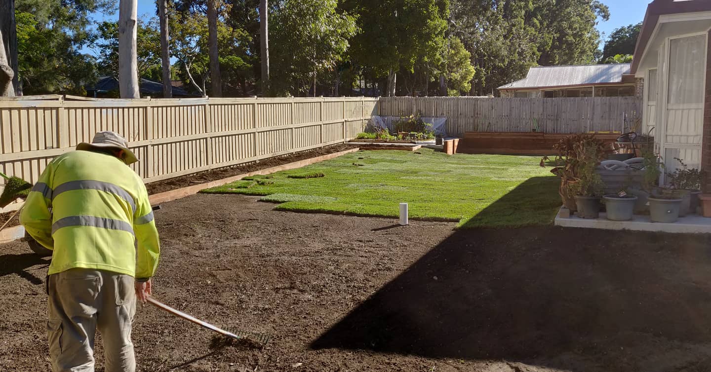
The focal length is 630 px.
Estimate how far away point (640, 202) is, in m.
8.781
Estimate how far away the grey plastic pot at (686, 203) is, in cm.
843.0
